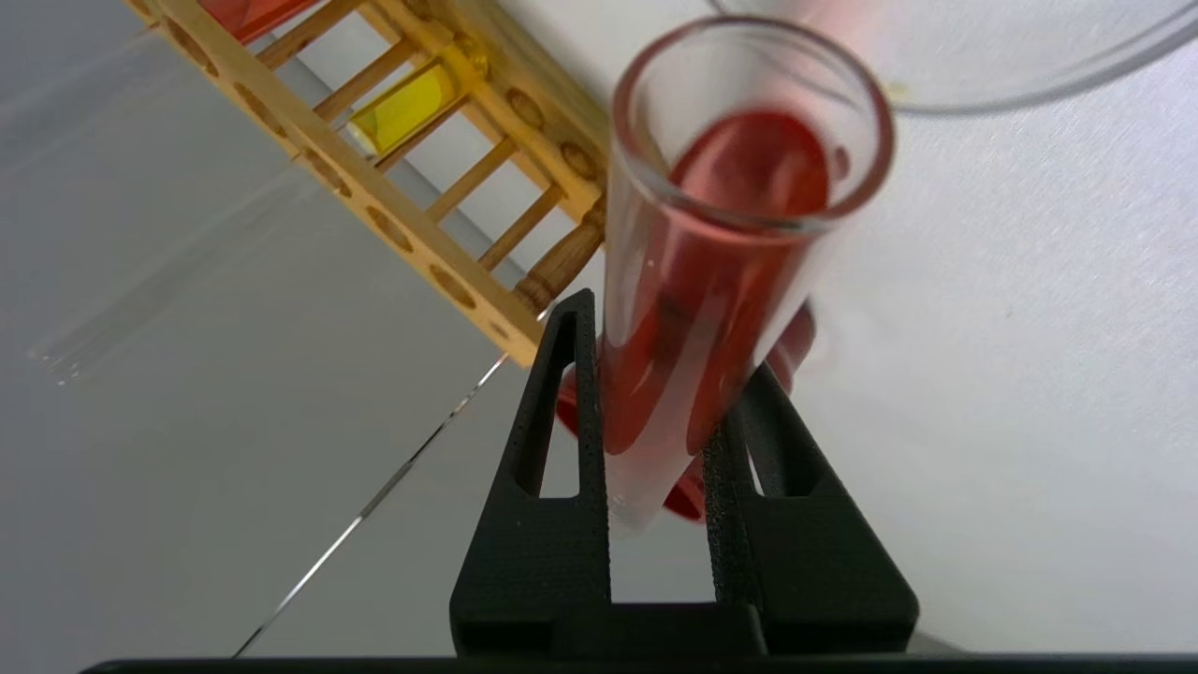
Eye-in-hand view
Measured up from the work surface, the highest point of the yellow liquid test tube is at 67 mm.
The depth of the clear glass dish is 136 mm.
